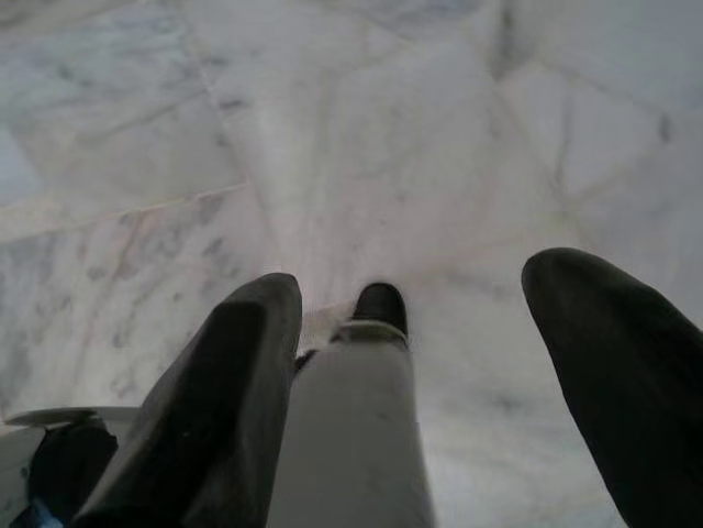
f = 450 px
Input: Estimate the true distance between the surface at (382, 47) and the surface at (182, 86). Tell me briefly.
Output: The straight-line distance between the surface at (382, 47) and the surface at (182, 86) is 31.2 cm.
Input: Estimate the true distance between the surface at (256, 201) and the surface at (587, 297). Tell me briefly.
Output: The straight-line distance between the surface at (256, 201) and the surface at (587, 297) is 62.5 cm.
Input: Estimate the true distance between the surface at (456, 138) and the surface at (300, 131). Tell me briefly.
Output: The straight-line distance between the surface at (456, 138) and the surface at (300, 131) is 22.7 cm.
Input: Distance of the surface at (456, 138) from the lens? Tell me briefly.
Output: The depth of the surface at (456, 138) is 62.5 cm.
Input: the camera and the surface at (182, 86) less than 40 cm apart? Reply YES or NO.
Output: NO.
